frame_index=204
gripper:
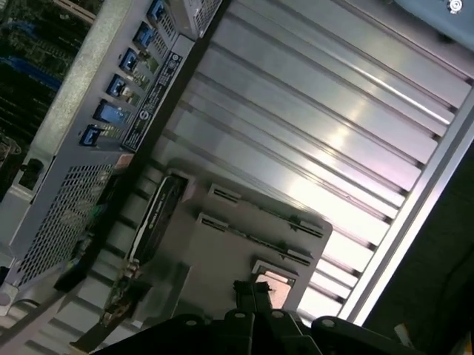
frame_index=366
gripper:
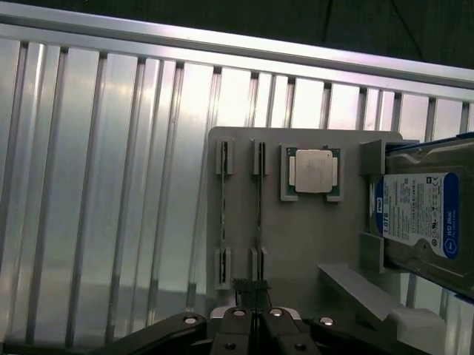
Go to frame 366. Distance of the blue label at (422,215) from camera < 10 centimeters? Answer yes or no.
no
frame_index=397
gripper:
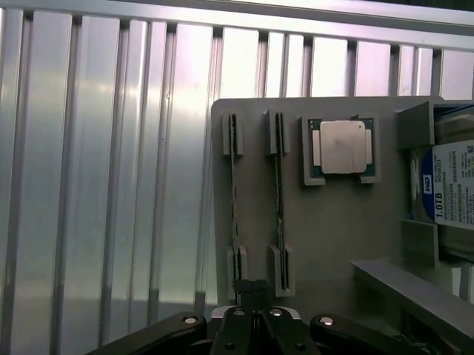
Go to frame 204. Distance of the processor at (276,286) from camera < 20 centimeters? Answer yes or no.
no
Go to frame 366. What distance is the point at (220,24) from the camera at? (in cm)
roughly 115 centimeters
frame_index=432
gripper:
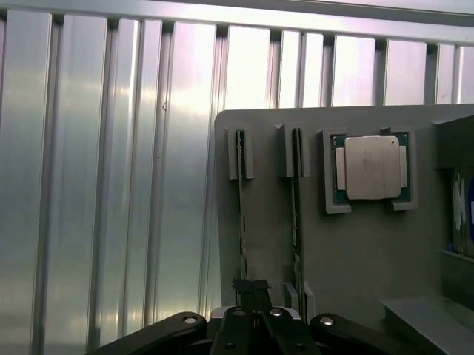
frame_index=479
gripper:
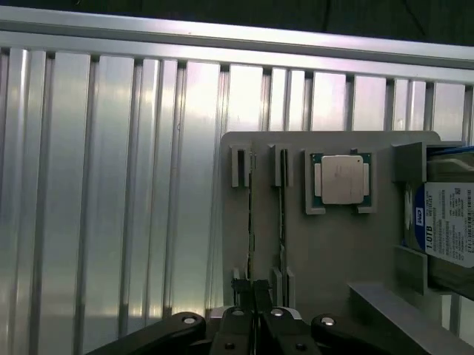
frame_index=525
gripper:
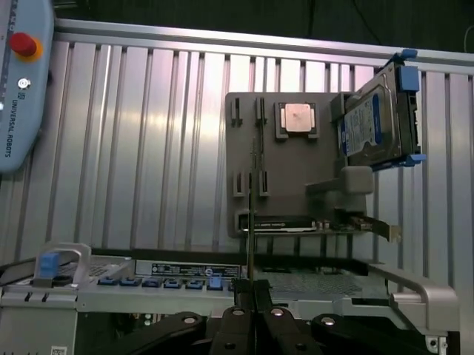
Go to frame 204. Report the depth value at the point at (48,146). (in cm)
roughly 18 centimeters
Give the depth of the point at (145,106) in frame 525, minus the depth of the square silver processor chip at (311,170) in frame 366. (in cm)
15 centimeters
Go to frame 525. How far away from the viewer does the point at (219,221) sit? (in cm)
roughly 43 centimeters
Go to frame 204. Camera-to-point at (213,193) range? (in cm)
roughly 33 centimeters
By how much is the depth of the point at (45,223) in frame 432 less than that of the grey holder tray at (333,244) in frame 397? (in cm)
4 centimeters
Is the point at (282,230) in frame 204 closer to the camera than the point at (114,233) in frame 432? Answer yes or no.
no
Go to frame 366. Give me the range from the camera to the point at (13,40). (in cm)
roughly 29 centimeters
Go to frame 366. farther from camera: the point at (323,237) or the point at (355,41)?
the point at (355,41)
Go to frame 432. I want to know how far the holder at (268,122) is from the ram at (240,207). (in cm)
roughly 6 centimeters
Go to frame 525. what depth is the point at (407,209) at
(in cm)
roughly 45 centimeters
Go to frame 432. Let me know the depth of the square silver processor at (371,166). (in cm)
roughly 20 centimeters
